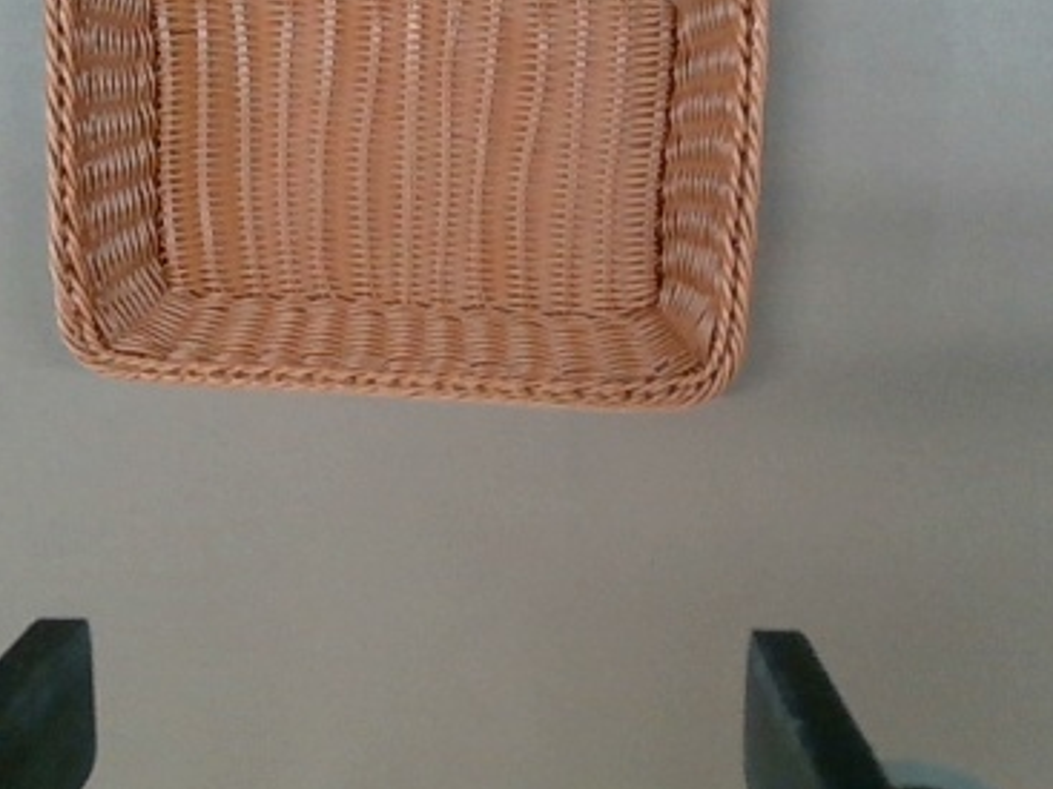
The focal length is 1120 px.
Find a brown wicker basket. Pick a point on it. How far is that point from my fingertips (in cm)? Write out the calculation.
Where the fingertips would meet: at (421, 691), depth ≈ 16.4 cm
Brown wicker basket: at (397, 142), depth ≈ 59.9 cm
Forward = object depth − fingertip depth = 59.9 − 16.4 = 43.5 cm
Right of the fingertips ≈ -4.0 cm
Down from the fingertips ≈ -13.1 cm
Distance = √(forward² + right² + down²) = √(43.5² + (-4.0)² + (-13.1)²) = 45.6 cm
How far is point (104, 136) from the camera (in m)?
0.57
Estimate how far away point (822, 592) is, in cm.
63.3
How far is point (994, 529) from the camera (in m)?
0.62
